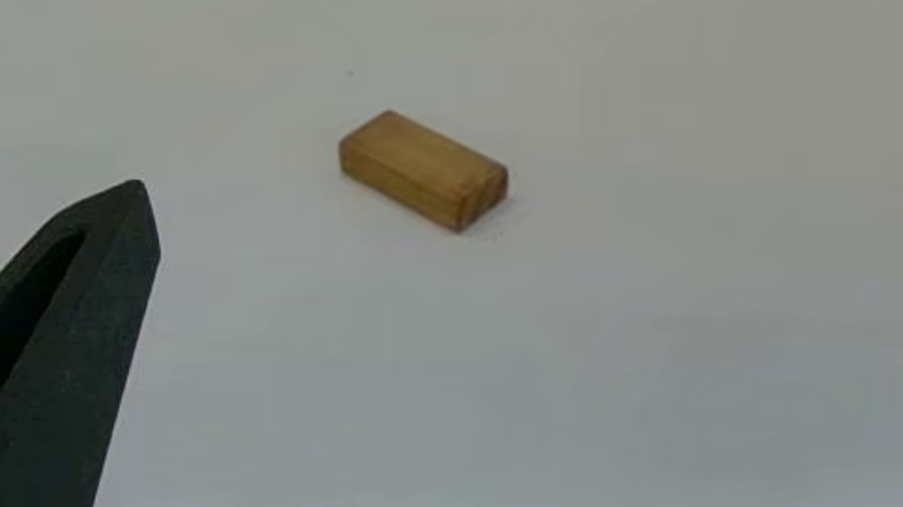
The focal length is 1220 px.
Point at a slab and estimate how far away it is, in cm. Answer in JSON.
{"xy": [425, 171], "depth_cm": 43.4}
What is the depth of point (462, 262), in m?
0.427
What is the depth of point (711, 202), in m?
0.455
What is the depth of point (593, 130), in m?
0.490
